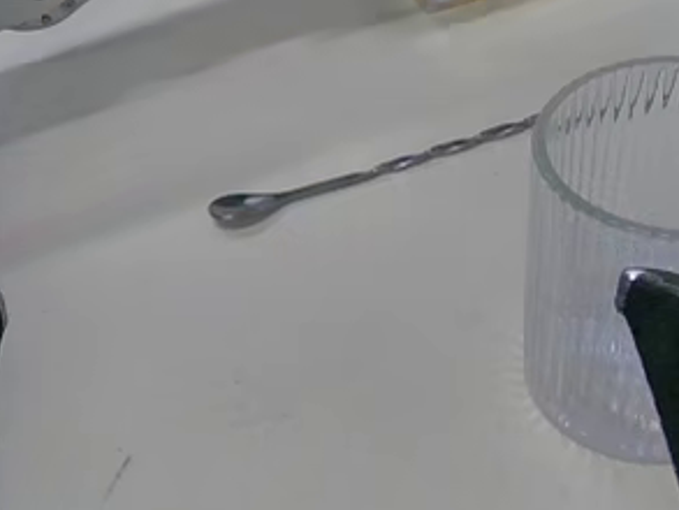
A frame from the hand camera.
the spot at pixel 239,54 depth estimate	43.4 cm.
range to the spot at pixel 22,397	30.5 cm.
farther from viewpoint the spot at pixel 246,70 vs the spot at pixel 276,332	The spot at pixel 246,70.
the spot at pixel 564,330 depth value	25.1 cm.
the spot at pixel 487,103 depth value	38.9 cm.
